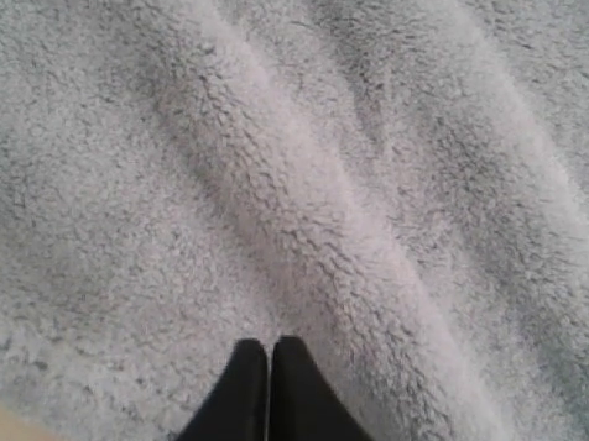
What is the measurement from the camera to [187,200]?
0.500ft

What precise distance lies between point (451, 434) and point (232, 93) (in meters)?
0.10

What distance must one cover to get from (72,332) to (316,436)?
85 millimetres

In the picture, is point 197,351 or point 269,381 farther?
point 197,351

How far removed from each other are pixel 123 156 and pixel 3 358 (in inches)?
2.22

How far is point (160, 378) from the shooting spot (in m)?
0.15

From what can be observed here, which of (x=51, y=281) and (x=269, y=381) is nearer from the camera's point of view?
(x=269, y=381)

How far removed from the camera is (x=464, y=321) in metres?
0.15

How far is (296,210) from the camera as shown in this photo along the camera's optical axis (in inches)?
6.04

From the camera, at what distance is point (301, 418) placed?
0.09 m

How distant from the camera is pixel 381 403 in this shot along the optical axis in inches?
5.87

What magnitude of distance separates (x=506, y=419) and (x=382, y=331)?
37mm

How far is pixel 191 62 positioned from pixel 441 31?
0.217ft

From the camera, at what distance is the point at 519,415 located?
6.06 inches

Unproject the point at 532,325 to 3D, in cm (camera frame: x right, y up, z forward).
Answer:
(6.0, -2.6, 15.6)

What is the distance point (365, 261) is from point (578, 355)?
58 mm

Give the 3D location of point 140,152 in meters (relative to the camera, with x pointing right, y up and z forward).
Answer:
(-0.039, 0.017, 0.153)

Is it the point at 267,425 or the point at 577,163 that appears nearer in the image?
the point at 267,425

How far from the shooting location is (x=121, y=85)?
0.15 metres

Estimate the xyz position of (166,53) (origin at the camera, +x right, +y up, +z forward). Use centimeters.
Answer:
(-3.3, 4.3, 15.6)

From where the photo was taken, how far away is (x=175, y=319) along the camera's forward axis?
0.15 m
